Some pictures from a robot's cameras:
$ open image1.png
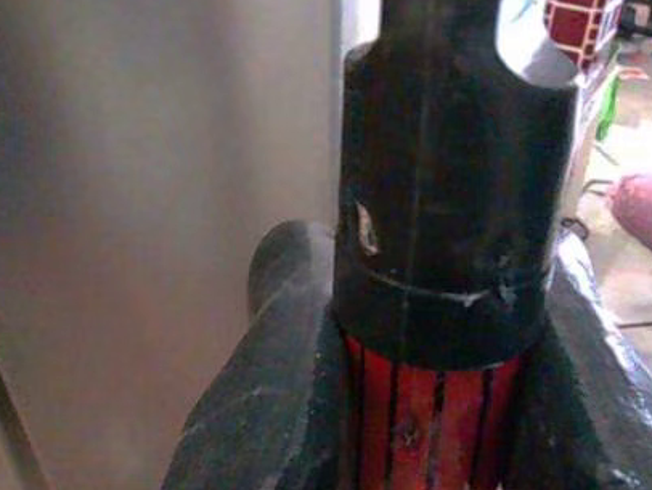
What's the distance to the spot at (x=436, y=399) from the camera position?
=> 68 mm
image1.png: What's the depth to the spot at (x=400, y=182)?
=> 59 mm
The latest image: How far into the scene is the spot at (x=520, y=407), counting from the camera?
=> 70 mm
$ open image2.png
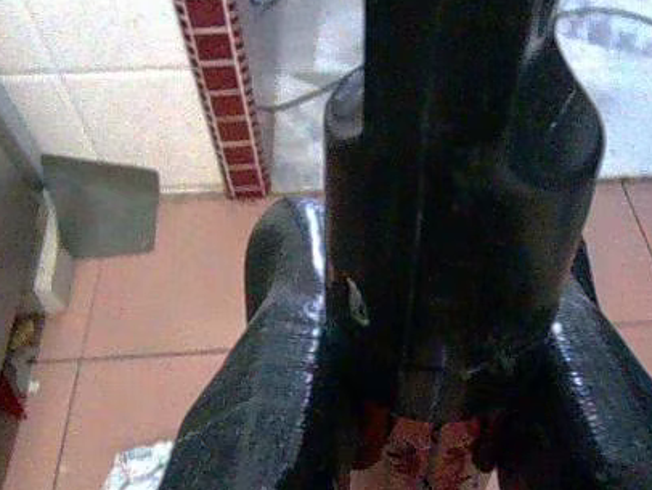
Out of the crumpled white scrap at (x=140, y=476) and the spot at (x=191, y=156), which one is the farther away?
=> the spot at (x=191, y=156)
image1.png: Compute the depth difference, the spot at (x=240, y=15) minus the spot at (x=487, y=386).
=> 665 mm
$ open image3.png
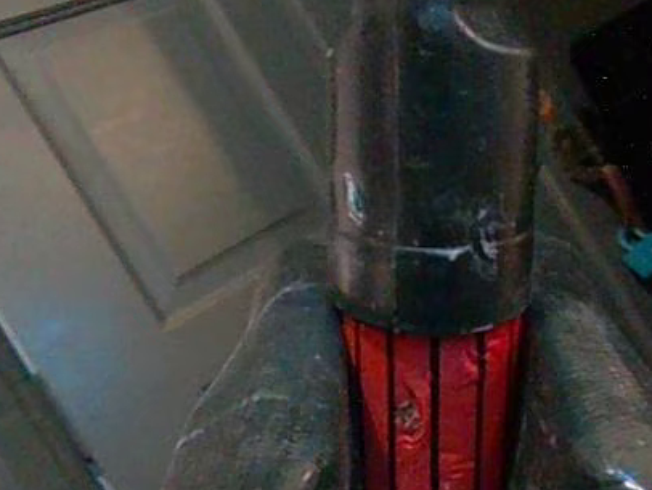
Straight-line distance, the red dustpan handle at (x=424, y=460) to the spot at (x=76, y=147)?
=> 735 mm
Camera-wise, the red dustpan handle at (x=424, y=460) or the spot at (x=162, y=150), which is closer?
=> the red dustpan handle at (x=424, y=460)
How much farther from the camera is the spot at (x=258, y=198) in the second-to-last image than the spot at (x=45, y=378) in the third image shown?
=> 410 mm
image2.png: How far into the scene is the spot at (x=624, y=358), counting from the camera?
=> 64 mm
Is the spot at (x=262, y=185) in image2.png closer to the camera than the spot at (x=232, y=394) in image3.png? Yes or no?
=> no
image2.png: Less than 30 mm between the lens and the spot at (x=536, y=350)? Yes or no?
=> no
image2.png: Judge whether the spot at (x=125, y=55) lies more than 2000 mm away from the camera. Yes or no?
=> no
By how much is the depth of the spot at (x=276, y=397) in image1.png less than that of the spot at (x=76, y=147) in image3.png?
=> 676 mm
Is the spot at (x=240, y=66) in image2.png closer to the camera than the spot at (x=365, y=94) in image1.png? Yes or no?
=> no
